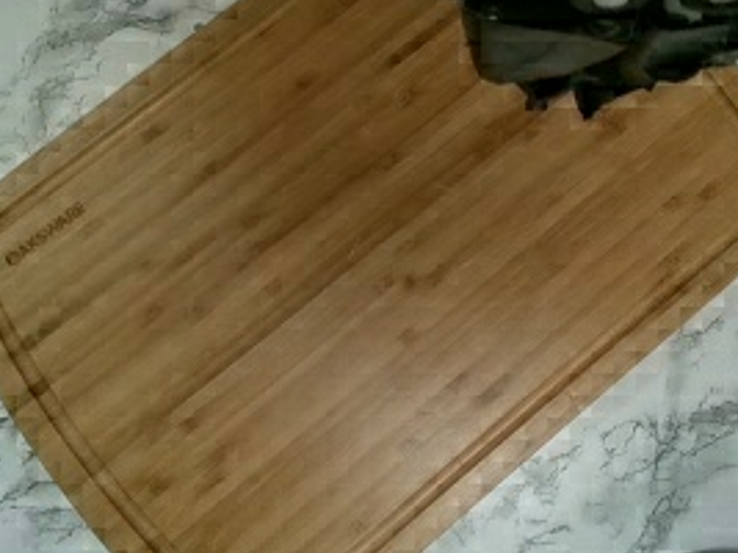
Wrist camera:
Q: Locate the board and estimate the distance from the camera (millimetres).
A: (x=371, y=305), 454 millimetres
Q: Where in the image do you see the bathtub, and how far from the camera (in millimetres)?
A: I can't spot any bathtub.
